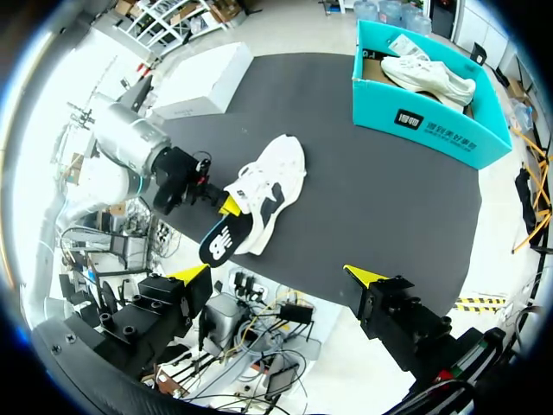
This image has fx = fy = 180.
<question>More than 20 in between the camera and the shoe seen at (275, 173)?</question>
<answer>no</answer>
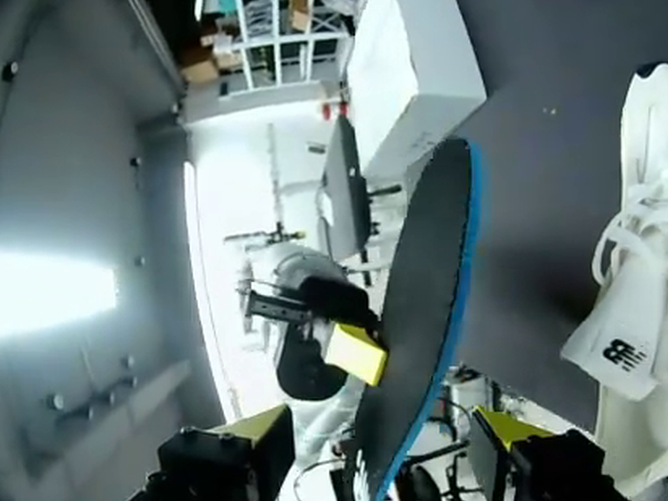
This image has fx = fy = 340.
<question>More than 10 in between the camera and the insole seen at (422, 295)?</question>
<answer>no</answer>
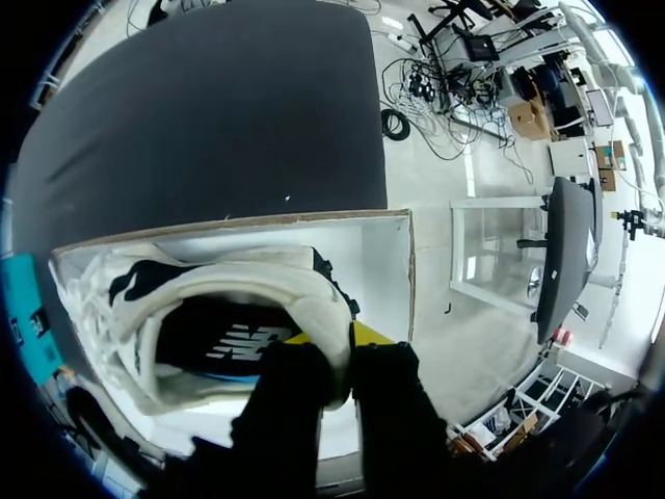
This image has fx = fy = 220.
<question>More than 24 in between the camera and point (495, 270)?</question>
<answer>yes</answer>
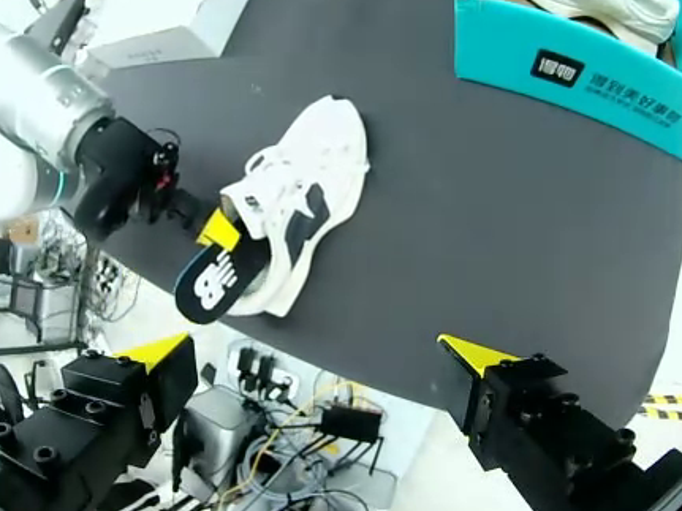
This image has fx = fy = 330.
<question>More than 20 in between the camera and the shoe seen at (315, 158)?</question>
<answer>no</answer>
